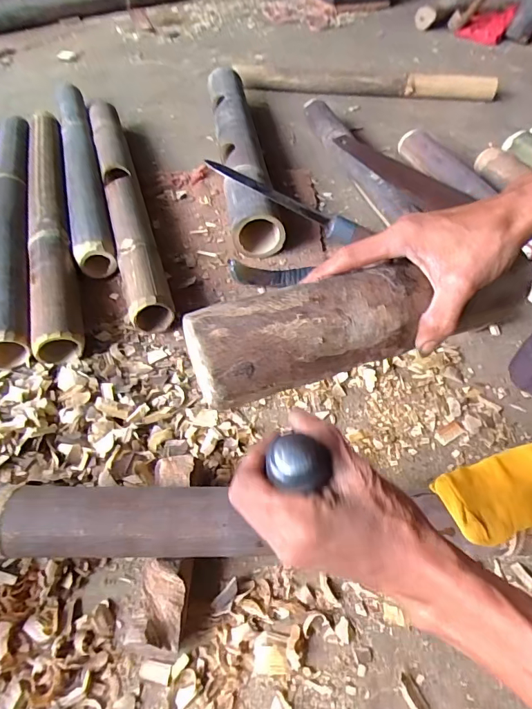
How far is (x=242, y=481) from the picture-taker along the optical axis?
24.2 centimetres

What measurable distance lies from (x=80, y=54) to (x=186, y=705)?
61.00 inches

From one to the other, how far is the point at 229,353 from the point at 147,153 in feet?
2.583

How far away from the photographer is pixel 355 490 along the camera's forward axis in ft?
0.774

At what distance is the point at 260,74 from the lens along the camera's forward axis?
41.93 inches

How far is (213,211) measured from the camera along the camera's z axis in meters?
0.756

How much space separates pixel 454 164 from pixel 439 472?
0.536 meters

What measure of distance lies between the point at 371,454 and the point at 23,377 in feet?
1.373

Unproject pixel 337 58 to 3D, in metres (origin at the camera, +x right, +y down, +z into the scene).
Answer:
(0.200, -0.829, 1.218)

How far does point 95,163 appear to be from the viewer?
0.771 m

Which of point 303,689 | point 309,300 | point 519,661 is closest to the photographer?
point 519,661

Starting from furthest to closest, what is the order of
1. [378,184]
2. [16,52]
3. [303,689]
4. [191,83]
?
1. [16,52]
2. [191,83]
3. [378,184]
4. [303,689]

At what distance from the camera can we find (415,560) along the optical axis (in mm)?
224

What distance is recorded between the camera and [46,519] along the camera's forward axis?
35.4 centimetres

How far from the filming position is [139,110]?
1004mm

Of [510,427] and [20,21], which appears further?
[20,21]

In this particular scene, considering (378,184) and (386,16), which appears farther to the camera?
(386,16)

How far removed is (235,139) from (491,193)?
1.438 feet

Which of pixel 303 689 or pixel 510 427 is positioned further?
pixel 510 427

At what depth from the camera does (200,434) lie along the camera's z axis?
0.496m

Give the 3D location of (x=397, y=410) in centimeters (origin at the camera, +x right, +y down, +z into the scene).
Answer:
(15.9, 6.7, 52.5)

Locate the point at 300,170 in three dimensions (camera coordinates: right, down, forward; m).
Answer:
(0.066, -0.354, 0.836)

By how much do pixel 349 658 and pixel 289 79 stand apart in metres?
1.118
